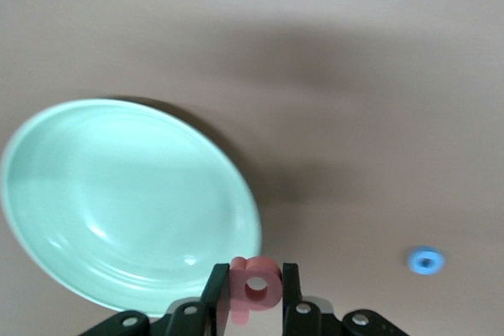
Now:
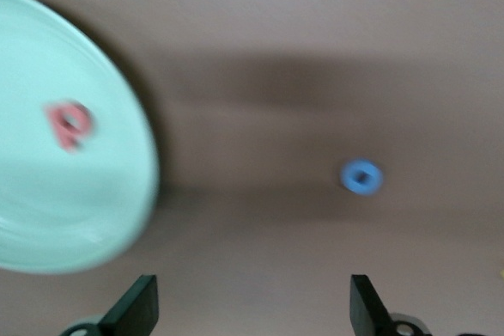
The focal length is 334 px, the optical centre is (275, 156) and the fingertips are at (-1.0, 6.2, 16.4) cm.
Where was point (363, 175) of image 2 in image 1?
[426, 260]
